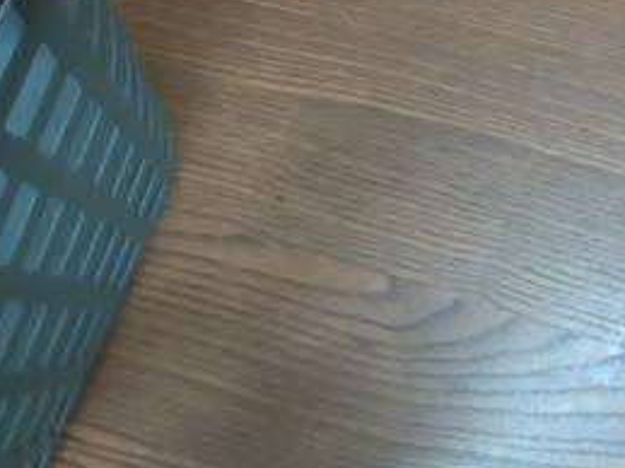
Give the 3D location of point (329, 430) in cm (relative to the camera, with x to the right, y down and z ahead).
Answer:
(0.9, 10.4, 40.9)

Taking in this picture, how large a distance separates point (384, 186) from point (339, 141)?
36 millimetres

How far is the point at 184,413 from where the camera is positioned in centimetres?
41.8

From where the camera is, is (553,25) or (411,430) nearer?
(411,430)

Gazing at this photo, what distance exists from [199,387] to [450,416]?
0.134 meters

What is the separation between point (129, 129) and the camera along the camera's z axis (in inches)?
13.03

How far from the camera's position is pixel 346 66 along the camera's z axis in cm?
44.3

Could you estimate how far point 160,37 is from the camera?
1.500 feet

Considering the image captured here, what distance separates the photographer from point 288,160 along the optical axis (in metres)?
0.437

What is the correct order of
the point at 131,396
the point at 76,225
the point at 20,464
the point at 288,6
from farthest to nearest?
the point at 288,6 → the point at 131,396 → the point at 20,464 → the point at 76,225

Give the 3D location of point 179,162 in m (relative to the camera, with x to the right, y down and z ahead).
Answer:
(-0.072, -0.038, 0.443)

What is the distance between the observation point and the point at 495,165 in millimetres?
424

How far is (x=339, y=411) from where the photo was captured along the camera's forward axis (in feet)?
1.345

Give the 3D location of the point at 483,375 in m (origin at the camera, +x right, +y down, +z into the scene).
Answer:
(0.091, 0.075, 0.405)

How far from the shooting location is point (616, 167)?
417mm

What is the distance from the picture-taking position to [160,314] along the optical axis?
0.429m

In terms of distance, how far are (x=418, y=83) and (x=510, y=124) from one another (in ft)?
0.182

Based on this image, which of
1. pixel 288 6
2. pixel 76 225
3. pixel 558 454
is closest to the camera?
pixel 76 225

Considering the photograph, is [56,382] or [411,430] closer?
[56,382]

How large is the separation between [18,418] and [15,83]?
0.156 metres

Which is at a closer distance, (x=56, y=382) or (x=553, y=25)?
(x=56, y=382)

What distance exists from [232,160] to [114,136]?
0.125m

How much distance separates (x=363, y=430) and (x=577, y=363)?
0.391 feet
